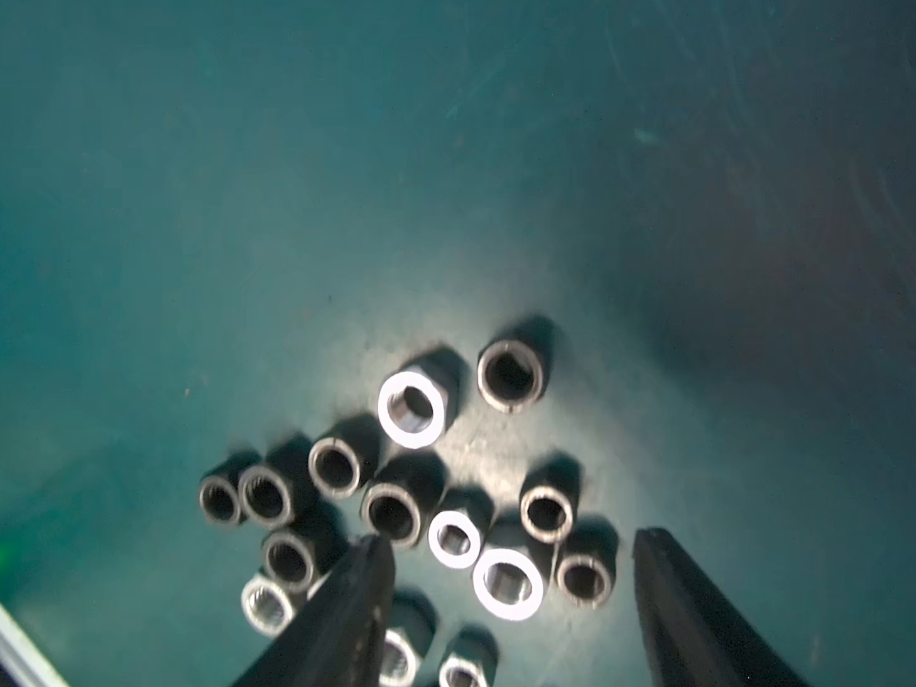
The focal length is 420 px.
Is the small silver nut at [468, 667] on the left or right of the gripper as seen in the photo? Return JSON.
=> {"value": "left"}
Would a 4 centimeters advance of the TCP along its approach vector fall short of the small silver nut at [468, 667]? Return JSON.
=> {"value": false}
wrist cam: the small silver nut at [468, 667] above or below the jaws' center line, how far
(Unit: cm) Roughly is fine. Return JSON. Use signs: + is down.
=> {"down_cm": 8}
